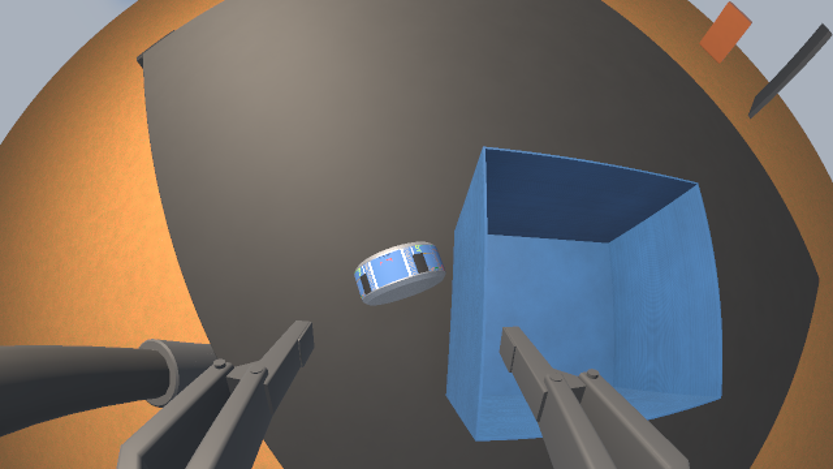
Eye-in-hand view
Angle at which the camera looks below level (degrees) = 71
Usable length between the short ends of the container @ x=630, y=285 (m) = 0.20
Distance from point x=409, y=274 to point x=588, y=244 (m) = 0.24
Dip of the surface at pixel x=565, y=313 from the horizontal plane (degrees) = 0
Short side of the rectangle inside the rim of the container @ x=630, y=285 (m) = 0.18
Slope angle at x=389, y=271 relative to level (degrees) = 12
